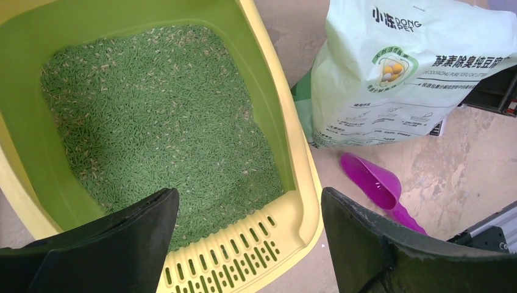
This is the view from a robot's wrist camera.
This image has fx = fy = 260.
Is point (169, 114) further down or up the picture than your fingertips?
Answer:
Up
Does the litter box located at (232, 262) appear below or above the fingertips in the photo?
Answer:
Below
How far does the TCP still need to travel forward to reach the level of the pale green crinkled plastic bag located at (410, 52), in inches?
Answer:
5.1 inches
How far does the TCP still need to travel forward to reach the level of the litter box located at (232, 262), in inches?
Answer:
0.7 inches
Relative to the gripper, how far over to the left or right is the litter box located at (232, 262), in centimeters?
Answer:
Left 2.4 centimeters
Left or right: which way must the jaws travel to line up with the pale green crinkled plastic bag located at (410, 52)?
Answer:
Right
